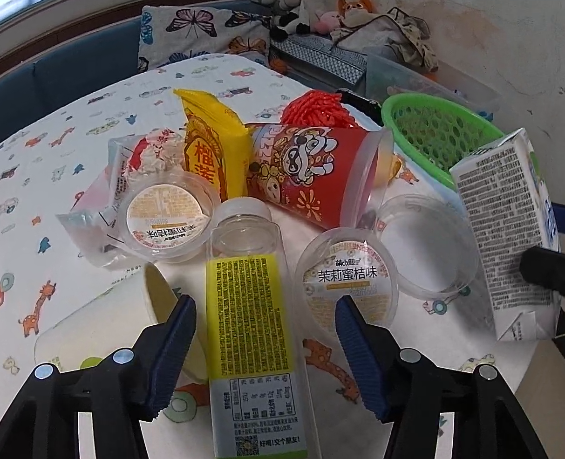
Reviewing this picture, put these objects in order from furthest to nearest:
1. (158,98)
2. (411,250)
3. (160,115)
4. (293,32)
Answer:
(293,32) > (158,98) > (160,115) > (411,250)

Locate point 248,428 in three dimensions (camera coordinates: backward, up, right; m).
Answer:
(-0.091, -0.077, -0.012)

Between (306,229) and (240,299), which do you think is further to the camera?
(306,229)

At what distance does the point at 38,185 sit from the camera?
24.8cm

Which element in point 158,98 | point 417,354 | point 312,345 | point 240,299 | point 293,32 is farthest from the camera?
point 293,32

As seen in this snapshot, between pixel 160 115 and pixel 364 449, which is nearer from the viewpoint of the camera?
pixel 364 449

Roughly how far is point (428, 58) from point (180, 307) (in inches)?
42.76

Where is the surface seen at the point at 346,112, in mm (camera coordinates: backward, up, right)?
(-232, 102, 57)

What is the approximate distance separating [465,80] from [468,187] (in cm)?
100.5

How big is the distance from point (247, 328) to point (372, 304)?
0.075 m

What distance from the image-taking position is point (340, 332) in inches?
4.30

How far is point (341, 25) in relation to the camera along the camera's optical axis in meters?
0.957

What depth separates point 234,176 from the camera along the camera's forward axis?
17.9 centimetres

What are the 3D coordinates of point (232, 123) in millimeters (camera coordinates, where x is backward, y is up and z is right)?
(-164, 64, -30)

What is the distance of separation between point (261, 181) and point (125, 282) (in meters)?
0.118

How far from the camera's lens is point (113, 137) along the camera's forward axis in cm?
30.6

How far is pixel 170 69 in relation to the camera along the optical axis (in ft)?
1.511

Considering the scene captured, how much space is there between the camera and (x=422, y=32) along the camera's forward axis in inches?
30.62

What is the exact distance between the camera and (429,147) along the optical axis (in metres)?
0.474

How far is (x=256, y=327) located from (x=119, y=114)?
38.4 centimetres

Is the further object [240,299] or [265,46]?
[265,46]

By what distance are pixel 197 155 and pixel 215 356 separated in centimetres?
14.0

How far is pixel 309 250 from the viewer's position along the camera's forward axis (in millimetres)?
153
